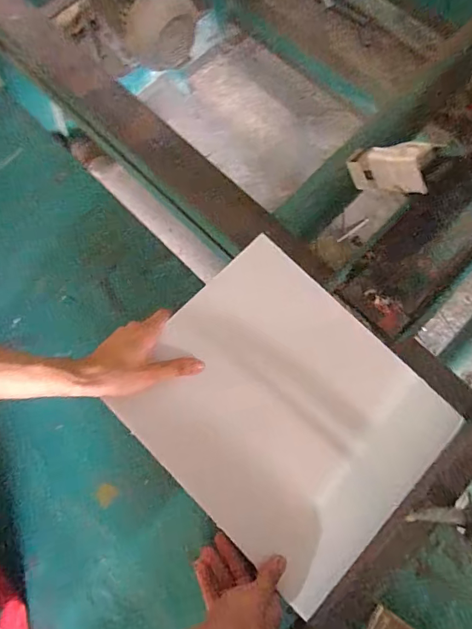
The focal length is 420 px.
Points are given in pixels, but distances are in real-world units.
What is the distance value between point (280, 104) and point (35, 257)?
1195mm

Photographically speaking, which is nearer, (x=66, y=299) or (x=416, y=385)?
(x=416, y=385)

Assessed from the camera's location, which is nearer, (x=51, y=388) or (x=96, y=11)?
(x=51, y=388)

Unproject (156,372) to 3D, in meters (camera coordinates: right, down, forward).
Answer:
(-0.087, 0.064, 0.465)

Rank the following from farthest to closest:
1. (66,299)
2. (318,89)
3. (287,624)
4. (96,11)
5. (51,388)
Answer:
1. (318,89)
2. (96,11)
3. (66,299)
4. (287,624)
5. (51,388)

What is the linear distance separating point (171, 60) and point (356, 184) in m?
0.85

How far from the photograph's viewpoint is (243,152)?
4.929 feet

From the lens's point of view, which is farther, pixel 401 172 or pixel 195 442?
pixel 401 172

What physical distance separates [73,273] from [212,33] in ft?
4.35

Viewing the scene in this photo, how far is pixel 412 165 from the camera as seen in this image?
22.02 inches

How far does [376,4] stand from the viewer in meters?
1.42

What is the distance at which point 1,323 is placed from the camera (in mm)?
552

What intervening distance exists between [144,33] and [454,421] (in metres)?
1.24

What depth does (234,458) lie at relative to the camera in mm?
502

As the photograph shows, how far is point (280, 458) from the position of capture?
50.1cm

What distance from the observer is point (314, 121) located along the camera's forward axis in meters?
1.58

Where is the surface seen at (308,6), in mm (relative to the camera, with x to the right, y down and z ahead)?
(261, -1111, 1449)

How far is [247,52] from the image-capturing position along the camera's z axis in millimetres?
1552

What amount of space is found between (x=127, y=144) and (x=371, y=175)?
1.368 feet

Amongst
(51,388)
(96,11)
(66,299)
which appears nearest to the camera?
(51,388)

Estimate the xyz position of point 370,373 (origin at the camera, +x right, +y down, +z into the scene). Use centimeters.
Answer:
(15.9, 7.0, 50.2)

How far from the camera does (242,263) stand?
52.2 cm

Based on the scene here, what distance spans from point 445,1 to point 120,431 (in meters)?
1.73
